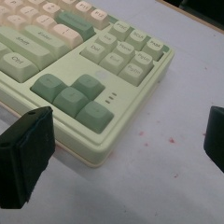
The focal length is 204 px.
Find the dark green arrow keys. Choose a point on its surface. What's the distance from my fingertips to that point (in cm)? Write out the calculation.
Where the fingertips would meet: pixel (129, 123), depth: about 11.2 cm
Dark green arrow keys: pixel (71, 98), depth: about 13.2 cm
Ahead = object depth - fingertip depth = 13.2 - 11.2 = 2.0 cm
Right of the fingertips: about -3.6 cm
Down from the fingertips: about -1.5 cm
Total distance = sqrt(ahead^2 + right^2 + down^2) = sqrt(2.0^2 + (-3.6)^2 + (-1.5)^2) = 4.4 cm
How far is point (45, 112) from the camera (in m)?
0.09
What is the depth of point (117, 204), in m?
0.13
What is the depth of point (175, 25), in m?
0.35
